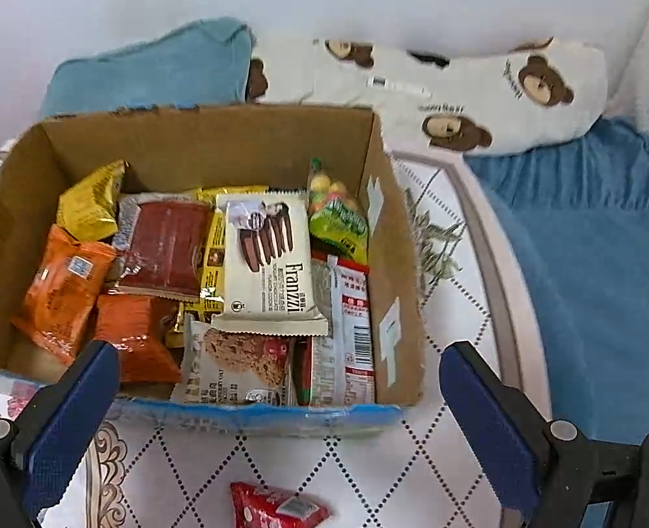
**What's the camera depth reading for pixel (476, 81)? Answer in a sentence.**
The distance between the camera and pixel (476, 81) comes out to 90.8 cm.

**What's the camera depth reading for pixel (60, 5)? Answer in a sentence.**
The distance between the camera and pixel (60, 5) comes out to 84.9 cm.

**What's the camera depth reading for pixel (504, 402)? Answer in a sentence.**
The distance between the camera and pixel (504, 402) comes out to 8.4 cm.

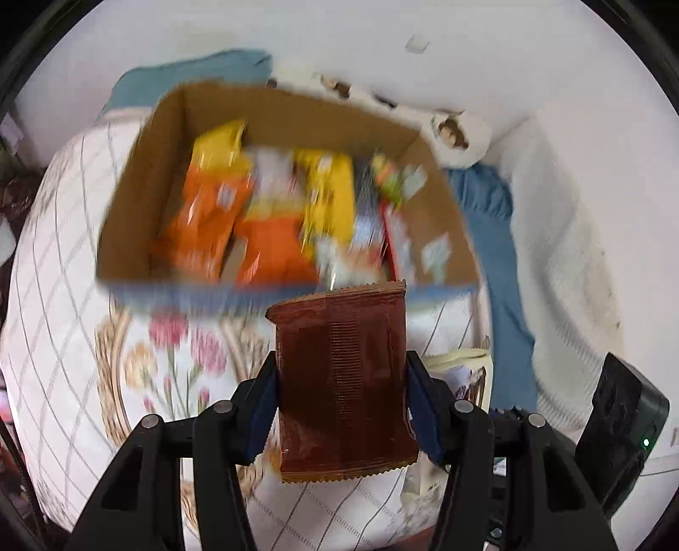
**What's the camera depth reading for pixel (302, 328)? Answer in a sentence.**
The distance between the camera and pixel (302, 328) comes out to 10.2 cm.

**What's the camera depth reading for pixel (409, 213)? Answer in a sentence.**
The distance between the camera and pixel (409, 213) comes out to 35.2 cm.

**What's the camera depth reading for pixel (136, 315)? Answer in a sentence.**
The distance between the camera and pixel (136, 315) comes out to 21.2 cm.

